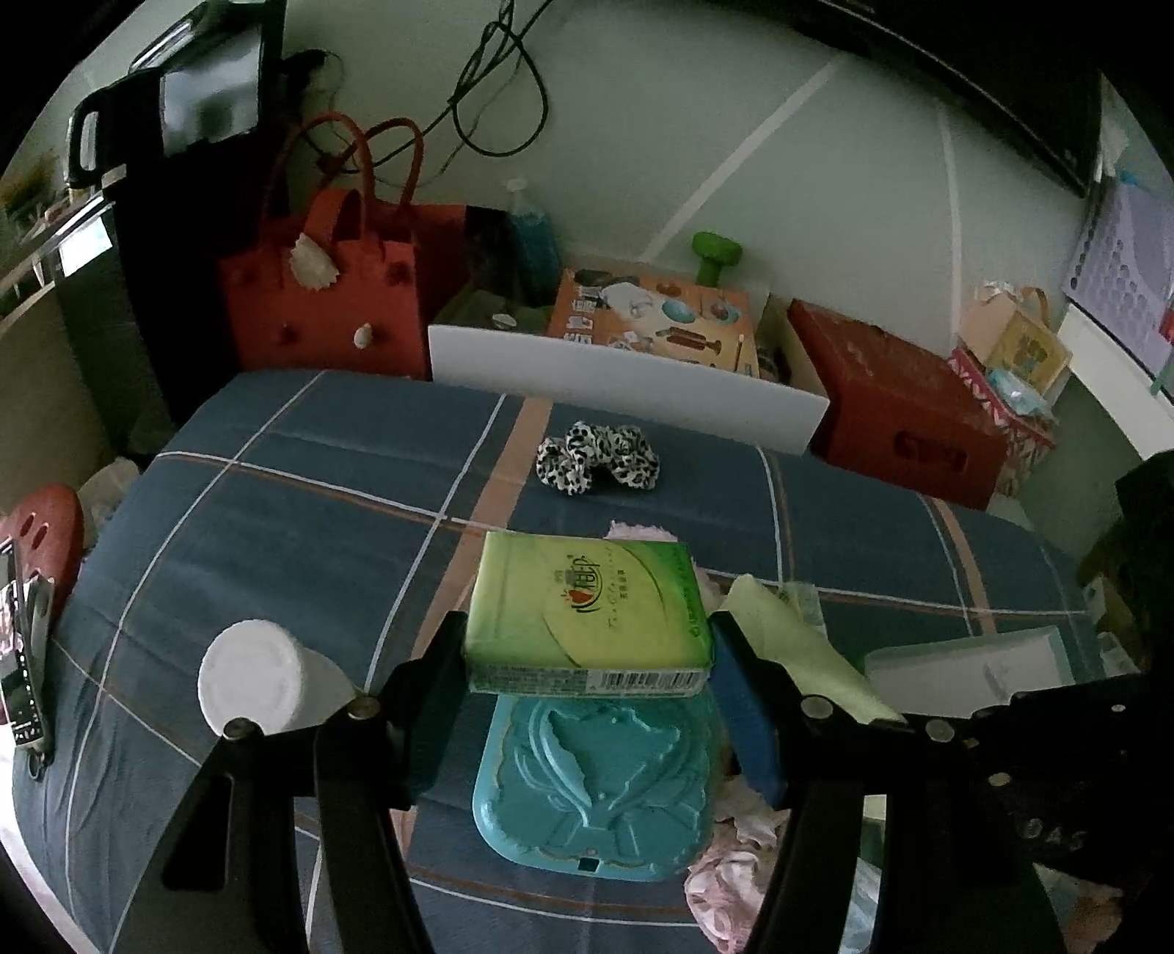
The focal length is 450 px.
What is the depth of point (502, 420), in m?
0.37
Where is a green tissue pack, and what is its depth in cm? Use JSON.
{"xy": [587, 616], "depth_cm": 11.2}
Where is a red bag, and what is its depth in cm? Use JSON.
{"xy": [331, 293], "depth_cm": 39.2}
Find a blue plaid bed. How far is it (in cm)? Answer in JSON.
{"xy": [293, 499], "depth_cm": 28.0}
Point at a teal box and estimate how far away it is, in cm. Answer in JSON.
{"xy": [595, 792], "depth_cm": 12.4}
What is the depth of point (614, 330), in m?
0.46
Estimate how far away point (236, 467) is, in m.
0.29
